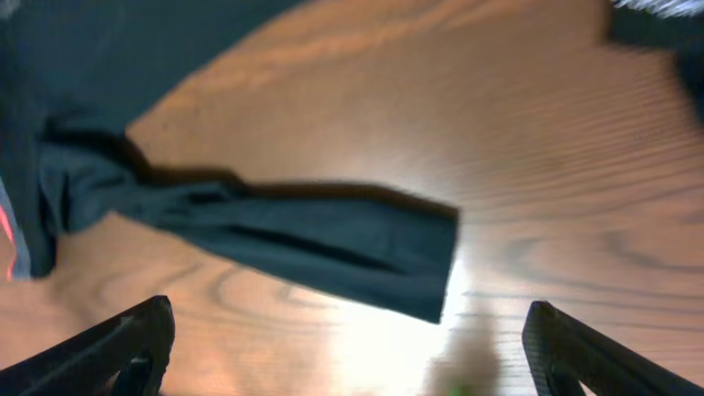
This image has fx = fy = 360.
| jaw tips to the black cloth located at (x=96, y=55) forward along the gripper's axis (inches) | 13.5 |
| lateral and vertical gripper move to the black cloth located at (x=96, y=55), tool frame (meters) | left: 0.279, up: 0.051 |
